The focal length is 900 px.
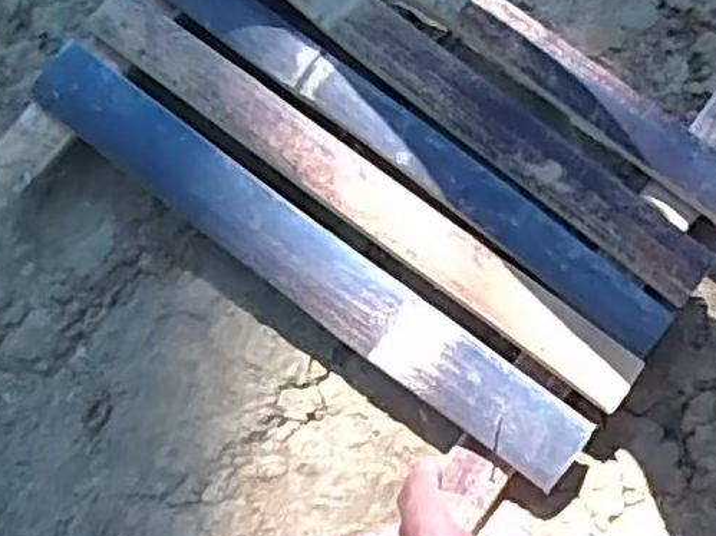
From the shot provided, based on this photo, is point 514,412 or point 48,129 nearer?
point 514,412

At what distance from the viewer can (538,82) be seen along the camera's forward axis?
492 millimetres

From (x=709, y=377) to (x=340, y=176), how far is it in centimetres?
22.8

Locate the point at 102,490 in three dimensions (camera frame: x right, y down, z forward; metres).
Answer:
(-0.135, 0.119, 0.500)

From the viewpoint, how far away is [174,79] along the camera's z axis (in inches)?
19.83

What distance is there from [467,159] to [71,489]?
277 mm

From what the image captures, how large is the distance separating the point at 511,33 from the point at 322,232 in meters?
0.155

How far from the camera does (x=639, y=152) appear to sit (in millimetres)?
484

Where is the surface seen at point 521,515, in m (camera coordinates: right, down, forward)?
(0.086, 0.128, 0.470)

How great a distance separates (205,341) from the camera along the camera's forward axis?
1.656 feet

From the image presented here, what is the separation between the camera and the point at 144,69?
0.507 m

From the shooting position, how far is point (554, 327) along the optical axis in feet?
1.524

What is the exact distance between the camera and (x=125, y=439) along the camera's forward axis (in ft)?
1.653

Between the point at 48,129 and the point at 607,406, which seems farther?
the point at 48,129

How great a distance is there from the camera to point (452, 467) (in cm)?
47.1

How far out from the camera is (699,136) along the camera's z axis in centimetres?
49.6

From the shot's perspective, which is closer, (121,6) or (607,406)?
(607,406)

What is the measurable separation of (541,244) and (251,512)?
20.8cm

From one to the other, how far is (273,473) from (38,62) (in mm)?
288

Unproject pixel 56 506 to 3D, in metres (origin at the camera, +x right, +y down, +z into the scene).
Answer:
(-0.159, 0.127, 0.501)

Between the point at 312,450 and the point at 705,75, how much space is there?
1.047ft
